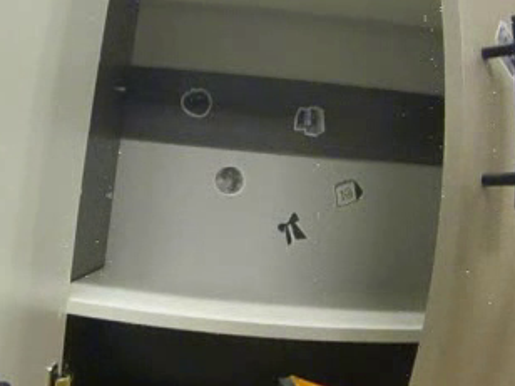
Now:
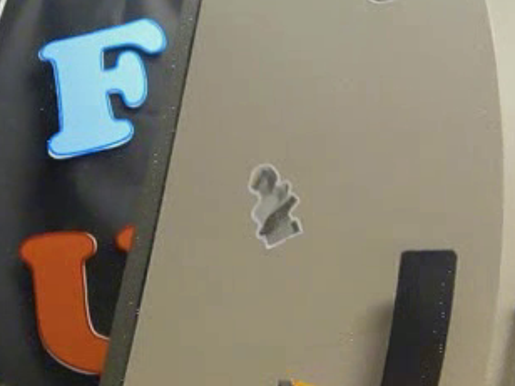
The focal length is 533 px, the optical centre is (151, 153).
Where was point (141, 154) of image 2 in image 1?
hidden
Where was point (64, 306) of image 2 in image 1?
hidden
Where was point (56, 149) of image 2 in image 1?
hidden
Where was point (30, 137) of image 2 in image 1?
out of view
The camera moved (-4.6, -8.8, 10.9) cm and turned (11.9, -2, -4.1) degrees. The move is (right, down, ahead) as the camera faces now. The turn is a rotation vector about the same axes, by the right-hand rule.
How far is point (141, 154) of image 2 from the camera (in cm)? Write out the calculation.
Match in image 1: hidden, so can't triangulate
Depth ~ 98.1 cm
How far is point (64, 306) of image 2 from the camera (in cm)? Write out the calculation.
Match in image 1: hidden, so can't triangulate
Depth ~ 89.7 cm
